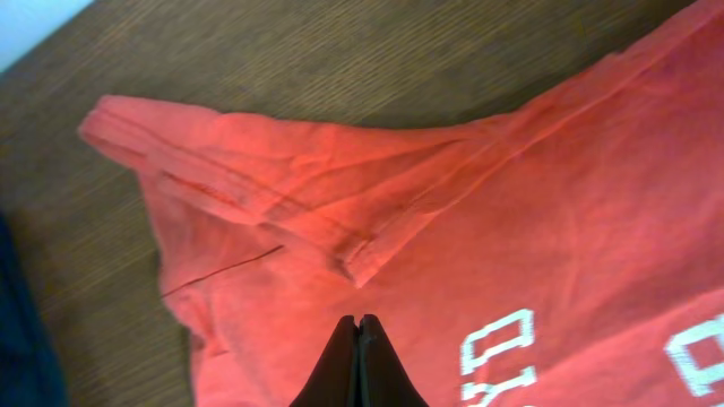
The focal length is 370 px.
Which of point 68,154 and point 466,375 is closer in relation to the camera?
point 466,375

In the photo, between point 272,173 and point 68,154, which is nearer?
point 272,173

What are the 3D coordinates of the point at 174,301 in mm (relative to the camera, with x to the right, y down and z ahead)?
(-106, 55, 205)

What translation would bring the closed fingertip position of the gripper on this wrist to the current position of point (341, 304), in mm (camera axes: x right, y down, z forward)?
(-11, 22, 109)

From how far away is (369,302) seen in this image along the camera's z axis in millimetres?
202

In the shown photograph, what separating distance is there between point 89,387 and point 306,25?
0.263 m

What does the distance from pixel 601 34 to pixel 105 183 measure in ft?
0.944

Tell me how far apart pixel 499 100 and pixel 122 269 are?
0.792 feet

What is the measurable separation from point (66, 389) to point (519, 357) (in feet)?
0.927

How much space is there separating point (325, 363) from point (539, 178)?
0.156 m

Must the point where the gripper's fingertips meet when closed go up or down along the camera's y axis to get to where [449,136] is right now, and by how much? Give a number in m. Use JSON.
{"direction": "up", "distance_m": 0.069}

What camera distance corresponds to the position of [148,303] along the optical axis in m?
0.226

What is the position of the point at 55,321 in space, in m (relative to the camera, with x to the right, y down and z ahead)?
(-0.200, 0.076, 0.237)

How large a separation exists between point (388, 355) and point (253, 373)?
17.1cm

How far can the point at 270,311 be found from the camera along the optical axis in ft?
0.679

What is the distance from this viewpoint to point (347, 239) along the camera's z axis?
192mm

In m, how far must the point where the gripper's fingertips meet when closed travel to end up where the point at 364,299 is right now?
0.109

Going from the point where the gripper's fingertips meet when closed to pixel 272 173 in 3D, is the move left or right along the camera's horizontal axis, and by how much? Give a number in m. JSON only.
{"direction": "left", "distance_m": 0.047}

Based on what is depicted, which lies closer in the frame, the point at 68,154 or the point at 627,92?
the point at 627,92

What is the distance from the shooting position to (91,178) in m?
0.226

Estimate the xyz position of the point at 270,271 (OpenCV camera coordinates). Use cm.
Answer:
(-5.1, 3.8, 20.5)

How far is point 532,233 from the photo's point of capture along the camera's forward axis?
0.612ft

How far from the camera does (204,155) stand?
0.198 meters

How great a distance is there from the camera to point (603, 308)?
0.601ft

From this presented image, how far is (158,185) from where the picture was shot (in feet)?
0.682
